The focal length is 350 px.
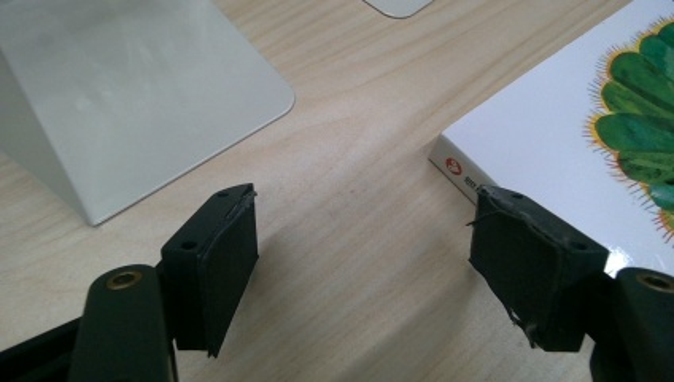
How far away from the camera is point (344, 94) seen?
13.6cm

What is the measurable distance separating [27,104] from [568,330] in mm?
186

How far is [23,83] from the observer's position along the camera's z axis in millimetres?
136

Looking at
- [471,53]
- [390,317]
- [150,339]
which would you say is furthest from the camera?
[471,53]

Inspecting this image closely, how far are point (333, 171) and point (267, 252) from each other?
0.035m

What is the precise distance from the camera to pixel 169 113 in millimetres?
131

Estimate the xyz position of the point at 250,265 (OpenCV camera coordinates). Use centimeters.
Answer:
(-2.5, 2.1, 9.9)

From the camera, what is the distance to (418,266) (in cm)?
10.6

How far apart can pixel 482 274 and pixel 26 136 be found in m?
0.164

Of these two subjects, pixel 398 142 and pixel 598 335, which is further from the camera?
pixel 398 142

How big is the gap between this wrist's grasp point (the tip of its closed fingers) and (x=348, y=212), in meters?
0.006

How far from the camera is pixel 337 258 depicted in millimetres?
107

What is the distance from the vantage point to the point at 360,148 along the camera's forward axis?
0.125 metres

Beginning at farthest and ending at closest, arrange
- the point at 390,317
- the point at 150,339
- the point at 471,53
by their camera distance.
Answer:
the point at 471,53, the point at 390,317, the point at 150,339

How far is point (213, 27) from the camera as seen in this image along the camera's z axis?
15.2 cm

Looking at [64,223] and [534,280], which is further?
[64,223]

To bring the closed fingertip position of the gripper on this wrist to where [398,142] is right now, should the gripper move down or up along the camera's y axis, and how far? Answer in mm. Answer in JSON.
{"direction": "up", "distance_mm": 25}

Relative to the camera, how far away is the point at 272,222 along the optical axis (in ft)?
0.368

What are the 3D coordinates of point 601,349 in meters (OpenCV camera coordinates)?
(0.048, 0.029, 0.062)

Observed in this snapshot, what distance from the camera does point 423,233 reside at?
11.1 cm

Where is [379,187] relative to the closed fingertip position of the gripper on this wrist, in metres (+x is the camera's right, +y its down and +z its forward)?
(0.005, -0.009, 0.005)

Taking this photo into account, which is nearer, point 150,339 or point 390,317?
point 150,339

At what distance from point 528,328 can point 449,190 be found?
0.055 meters

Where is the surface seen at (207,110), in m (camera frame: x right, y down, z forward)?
(-0.049, -0.031, 0.131)

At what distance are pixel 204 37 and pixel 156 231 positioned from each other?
0.089 m

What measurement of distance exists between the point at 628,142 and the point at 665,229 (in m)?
0.029

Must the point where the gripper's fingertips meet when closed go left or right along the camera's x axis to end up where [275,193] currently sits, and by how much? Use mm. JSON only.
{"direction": "left", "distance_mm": 30}
